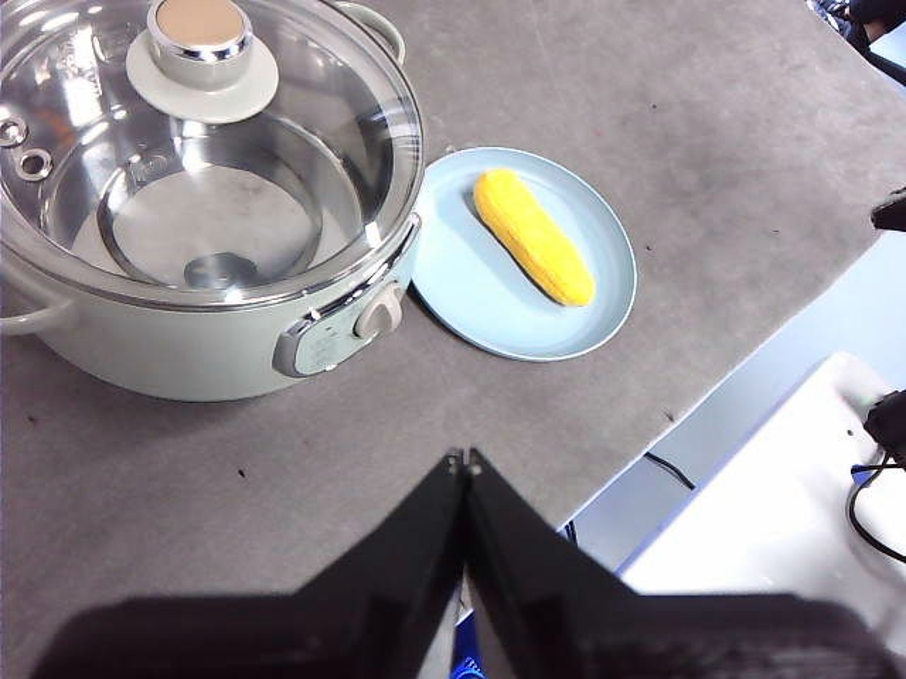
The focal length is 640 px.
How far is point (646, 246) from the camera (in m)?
0.582
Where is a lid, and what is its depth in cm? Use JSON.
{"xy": [149, 204], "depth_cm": 43.0}
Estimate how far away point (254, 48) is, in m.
0.316
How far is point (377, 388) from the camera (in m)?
0.453
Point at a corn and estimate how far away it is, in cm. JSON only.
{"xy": [514, 215], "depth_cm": 50.8}
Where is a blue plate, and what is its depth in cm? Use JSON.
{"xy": [467, 279], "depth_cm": 50.5}
